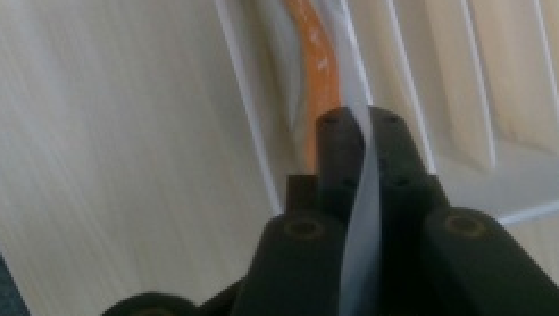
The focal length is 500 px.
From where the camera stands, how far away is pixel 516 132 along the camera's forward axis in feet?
0.801

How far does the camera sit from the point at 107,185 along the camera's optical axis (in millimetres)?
273

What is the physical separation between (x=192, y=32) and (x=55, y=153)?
0.319 ft

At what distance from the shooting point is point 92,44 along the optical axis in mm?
254

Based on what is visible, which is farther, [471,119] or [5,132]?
[5,132]

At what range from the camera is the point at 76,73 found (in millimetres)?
258

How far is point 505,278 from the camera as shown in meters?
0.062

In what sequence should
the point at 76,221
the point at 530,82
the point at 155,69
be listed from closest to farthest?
1. the point at 530,82
2. the point at 155,69
3. the point at 76,221

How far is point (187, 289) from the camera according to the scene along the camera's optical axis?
0.943 ft

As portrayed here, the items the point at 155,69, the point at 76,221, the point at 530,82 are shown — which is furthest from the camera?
the point at 76,221

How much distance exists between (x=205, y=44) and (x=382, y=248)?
0.194 metres

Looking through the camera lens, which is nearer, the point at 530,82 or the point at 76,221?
the point at 530,82

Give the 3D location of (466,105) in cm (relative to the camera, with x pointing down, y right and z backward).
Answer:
(-2.7, 9.6, -24.7)

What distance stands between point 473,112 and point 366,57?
6.1cm

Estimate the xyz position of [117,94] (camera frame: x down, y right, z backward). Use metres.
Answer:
(-0.033, -0.084, -0.260)

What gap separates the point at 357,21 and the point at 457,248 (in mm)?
195

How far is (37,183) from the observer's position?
10.77 inches

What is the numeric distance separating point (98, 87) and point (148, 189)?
6.0 cm

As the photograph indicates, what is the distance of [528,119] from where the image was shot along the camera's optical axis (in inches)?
9.20

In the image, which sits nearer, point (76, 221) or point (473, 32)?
point (473, 32)

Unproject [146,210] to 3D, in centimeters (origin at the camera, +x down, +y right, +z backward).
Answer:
(2.8, -7.1, -27.6)

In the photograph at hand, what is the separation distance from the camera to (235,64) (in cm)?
25.4

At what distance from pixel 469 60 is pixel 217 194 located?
0.489 ft
